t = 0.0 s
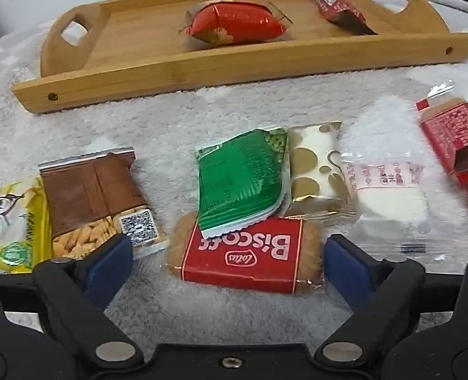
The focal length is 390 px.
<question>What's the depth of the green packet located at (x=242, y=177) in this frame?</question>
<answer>~16.8 centimetres.</answer>
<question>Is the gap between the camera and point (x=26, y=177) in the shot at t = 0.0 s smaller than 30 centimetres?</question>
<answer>Yes.</answer>
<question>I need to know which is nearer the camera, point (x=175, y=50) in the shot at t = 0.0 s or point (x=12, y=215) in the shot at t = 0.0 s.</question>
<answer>Point (x=12, y=215) in the shot at t = 0.0 s.</answer>
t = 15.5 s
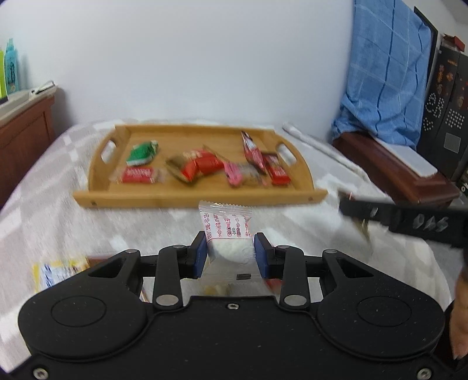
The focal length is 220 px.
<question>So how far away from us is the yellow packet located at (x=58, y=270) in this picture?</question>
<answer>~16.8 centimetres.</answer>
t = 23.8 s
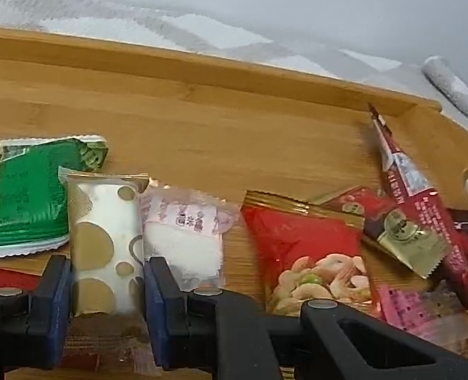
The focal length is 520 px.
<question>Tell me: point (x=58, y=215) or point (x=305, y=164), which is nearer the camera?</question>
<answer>Point (x=58, y=215).</answer>
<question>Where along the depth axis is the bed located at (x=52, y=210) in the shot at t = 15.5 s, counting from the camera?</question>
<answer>~24.5 centimetres.</answer>
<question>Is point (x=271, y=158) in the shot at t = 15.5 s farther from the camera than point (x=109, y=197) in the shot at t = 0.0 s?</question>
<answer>Yes.</answer>
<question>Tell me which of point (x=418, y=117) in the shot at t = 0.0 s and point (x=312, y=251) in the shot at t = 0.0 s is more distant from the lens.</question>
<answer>Point (x=418, y=117) in the shot at t = 0.0 s.</answer>
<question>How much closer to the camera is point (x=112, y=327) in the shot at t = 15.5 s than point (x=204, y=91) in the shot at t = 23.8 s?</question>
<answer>28.8 centimetres.</answer>
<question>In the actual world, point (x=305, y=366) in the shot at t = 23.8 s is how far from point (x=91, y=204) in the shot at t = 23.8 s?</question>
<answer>~9.5 centimetres.</answer>
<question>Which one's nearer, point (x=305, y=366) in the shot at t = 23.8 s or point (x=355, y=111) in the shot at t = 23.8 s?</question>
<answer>Point (x=305, y=366) in the shot at t = 23.8 s.</answer>
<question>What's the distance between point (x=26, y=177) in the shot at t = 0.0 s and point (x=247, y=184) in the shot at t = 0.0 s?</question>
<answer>~14.4 centimetres.</answer>
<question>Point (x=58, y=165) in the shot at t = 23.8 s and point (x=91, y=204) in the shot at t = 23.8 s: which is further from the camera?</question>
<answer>Point (x=58, y=165) in the shot at t = 23.8 s.</answer>
